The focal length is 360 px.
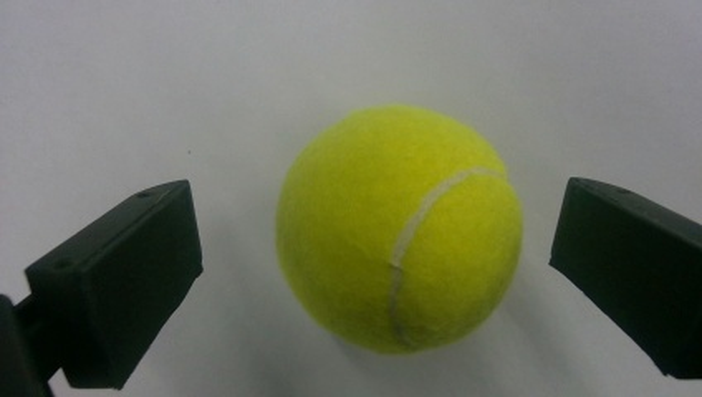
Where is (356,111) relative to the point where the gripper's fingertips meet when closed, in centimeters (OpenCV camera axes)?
(-0.6, -3.9, 2.5)

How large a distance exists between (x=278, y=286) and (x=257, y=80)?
8.0 cm

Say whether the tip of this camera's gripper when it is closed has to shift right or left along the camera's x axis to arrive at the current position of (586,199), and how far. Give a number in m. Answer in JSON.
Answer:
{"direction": "right", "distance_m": 0.042}

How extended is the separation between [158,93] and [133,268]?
0.331 ft

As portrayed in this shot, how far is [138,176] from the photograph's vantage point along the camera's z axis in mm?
141

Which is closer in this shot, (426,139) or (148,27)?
(426,139)

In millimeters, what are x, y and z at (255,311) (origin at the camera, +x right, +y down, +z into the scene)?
(-36, 44, 137)

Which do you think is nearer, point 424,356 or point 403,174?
point 403,174

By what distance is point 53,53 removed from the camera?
144 mm

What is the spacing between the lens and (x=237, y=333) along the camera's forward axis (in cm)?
13.8

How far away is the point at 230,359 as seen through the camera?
138 millimetres

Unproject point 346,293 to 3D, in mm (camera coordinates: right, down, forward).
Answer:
(-1, 20, 76)

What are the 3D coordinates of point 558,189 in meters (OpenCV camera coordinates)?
(0.077, -0.003, 0.132)

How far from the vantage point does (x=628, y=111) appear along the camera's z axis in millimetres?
132

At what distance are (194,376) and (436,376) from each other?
9.2cm

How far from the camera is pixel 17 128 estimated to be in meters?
0.144

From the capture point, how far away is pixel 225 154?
0.140 m

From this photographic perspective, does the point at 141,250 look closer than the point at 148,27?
Yes

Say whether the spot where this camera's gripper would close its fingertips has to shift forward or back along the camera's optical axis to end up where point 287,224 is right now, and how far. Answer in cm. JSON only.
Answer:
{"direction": "back", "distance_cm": 2.5}

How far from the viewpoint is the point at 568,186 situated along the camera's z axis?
0.271ft

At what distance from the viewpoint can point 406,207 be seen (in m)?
0.072

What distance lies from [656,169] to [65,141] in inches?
8.92

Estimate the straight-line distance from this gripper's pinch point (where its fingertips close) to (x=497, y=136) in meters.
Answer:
0.059
